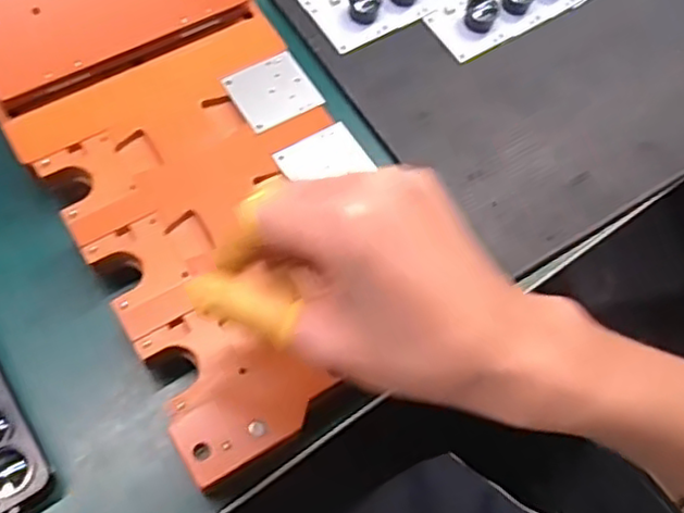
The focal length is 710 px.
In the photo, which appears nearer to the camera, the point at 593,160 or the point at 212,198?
the point at 212,198

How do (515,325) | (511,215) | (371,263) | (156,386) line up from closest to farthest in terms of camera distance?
(371,263), (515,325), (156,386), (511,215)

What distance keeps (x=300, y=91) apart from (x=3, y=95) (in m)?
0.165

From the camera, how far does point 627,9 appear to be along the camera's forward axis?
1.707ft

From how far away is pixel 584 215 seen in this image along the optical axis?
0.442 m

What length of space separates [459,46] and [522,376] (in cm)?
29.0

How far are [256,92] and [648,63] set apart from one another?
0.920 ft

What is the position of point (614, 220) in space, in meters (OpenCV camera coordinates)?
(0.167, -0.022, 0.443)

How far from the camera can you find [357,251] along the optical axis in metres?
0.248

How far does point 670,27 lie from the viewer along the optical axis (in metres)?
0.524

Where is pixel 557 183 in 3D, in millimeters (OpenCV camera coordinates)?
(134, -46, 450)

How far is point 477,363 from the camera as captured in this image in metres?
0.261

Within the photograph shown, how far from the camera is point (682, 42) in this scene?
0.522 metres

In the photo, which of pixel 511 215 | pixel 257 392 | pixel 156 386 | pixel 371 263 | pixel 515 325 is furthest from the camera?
pixel 511 215

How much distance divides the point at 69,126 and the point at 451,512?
1.146 ft

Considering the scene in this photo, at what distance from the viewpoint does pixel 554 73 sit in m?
0.489

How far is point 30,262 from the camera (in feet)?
1.309

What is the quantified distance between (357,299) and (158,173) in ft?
0.604

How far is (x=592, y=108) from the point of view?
0.477 metres

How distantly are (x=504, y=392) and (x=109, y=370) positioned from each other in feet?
0.716

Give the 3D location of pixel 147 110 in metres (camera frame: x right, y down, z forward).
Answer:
(-0.112, -0.084, 0.406)

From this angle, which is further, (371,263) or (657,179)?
(657,179)

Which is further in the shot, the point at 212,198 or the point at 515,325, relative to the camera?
the point at 212,198
